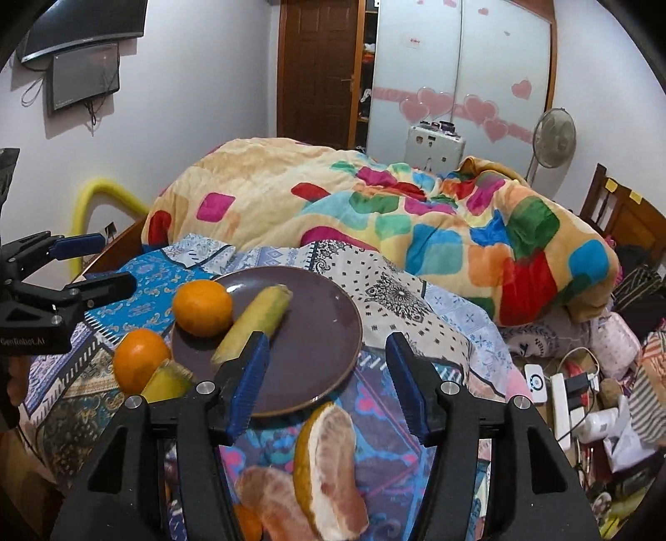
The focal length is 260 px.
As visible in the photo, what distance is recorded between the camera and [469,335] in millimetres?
401

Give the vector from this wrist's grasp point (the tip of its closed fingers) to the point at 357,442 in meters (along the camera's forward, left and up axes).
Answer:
(0.047, -0.025, -0.097)

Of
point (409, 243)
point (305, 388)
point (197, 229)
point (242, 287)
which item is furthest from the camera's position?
point (197, 229)

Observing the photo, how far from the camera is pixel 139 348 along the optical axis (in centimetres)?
16.6

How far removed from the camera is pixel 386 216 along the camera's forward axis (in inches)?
21.62

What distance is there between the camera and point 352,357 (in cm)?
21.9

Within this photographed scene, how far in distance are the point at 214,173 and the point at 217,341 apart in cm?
56.3

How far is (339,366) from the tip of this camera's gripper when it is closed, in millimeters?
97

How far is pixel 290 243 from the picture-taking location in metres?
0.454

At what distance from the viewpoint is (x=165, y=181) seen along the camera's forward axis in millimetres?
1302

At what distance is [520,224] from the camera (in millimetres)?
477

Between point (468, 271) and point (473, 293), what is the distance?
0.148 ft

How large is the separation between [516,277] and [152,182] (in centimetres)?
170.9

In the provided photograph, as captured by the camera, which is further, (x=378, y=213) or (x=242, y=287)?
(x=378, y=213)

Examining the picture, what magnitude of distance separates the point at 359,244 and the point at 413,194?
0.444 meters

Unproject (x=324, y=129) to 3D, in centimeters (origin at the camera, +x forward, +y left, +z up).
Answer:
(228.2, 0.6, 146.8)

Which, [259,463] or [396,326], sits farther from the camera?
[396,326]

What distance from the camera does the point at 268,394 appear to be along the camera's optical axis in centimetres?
19.6

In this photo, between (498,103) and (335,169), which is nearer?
(335,169)

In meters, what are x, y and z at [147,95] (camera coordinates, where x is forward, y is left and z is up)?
(0.900, 0.992, 1.002)

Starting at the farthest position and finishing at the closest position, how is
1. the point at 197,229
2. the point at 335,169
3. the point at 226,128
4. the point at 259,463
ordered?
1. the point at 226,128
2. the point at 335,169
3. the point at 197,229
4. the point at 259,463

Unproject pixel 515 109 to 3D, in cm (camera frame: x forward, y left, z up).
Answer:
(119.9, -139.6, 122.5)

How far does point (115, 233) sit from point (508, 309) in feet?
5.381

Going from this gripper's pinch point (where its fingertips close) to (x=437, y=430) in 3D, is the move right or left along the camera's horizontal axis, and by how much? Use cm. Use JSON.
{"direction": "right", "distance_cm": 2.7}

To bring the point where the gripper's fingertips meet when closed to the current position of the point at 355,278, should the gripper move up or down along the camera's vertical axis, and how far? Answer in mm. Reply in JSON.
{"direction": "up", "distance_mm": 33}

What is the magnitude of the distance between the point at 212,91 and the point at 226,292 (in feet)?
6.422

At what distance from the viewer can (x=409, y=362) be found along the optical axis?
8.2cm
